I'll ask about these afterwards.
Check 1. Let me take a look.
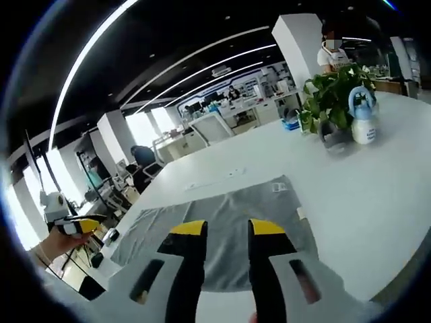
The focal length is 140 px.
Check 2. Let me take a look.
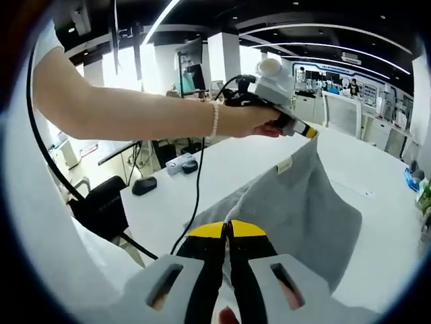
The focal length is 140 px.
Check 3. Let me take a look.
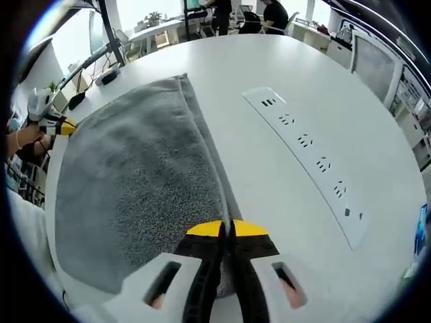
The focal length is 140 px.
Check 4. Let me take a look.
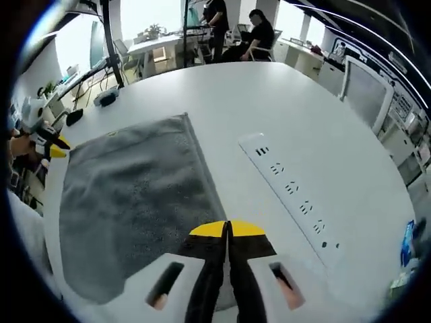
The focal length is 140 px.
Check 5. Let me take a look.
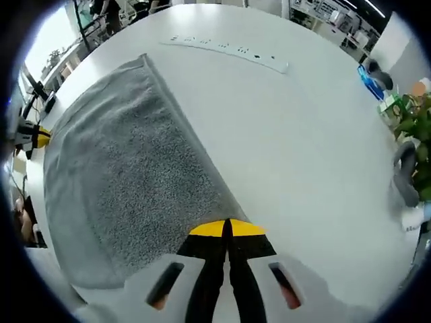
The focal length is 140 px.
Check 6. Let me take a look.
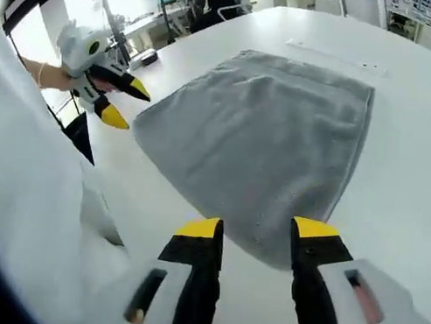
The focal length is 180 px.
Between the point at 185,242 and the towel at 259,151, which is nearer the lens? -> point at 185,242
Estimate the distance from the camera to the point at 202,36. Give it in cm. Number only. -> 60.5
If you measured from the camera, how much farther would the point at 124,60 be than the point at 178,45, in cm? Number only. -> 20.4
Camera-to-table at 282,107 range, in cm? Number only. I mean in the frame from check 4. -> 34.7
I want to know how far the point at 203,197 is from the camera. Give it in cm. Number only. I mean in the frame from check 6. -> 21.7
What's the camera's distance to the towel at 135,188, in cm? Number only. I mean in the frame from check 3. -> 13.2
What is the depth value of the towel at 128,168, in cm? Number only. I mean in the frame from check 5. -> 12.2
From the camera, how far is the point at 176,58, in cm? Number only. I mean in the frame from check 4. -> 208.9
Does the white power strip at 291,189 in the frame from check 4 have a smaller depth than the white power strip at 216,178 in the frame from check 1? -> Yes
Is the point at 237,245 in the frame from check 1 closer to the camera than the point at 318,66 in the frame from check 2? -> Yes
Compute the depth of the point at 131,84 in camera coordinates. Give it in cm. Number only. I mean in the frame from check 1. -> 312.9
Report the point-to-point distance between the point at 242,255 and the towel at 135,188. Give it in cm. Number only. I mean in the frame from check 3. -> 12.9
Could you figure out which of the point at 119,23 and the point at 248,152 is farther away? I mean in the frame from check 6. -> point at 119,23
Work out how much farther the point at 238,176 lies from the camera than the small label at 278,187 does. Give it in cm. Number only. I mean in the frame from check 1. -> 17.1
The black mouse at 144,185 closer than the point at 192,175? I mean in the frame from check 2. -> Yes
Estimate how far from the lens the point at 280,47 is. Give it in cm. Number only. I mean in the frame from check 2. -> 450.5
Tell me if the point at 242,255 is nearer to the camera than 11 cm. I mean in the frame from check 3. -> Yes
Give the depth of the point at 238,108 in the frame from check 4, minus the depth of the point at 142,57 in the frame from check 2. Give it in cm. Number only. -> -266.3
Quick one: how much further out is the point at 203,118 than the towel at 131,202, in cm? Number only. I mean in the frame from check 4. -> 12.4
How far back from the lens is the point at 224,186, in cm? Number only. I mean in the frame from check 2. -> 43.2
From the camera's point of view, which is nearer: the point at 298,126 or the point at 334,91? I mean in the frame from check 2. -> point at 298,126
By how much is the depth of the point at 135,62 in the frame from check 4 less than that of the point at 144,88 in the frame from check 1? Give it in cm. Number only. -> 268.5
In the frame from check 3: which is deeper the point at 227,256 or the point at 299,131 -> point at 299,131
